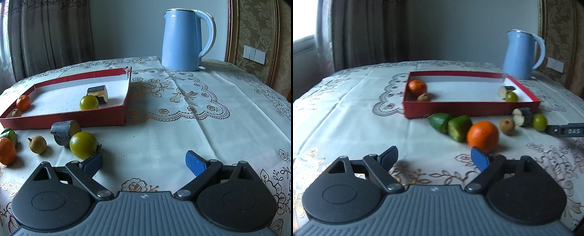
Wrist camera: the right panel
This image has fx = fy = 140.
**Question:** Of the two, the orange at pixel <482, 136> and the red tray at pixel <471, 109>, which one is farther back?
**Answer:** red tray

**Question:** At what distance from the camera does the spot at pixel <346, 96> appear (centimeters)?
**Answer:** 31.9

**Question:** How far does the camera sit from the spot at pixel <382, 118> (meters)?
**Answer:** 0.241

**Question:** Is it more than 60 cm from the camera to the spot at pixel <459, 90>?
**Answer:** no

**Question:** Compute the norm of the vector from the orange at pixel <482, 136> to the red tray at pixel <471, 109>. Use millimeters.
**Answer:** 92

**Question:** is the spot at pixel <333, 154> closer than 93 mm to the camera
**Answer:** no

